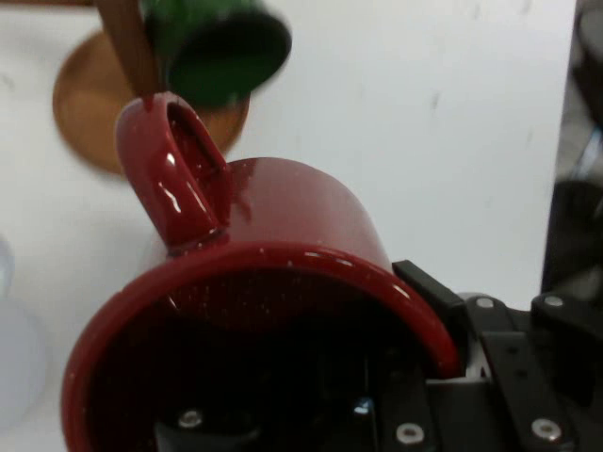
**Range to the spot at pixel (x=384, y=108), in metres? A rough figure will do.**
0.47 metres

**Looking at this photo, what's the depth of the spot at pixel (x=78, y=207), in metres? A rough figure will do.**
0.43 metres

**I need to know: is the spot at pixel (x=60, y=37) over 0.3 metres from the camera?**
yes

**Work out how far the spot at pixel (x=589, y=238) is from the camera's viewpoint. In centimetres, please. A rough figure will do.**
87 centimetres

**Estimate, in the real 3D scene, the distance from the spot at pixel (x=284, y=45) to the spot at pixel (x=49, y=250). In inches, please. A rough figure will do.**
9 inches

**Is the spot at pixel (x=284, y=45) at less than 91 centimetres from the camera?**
yes

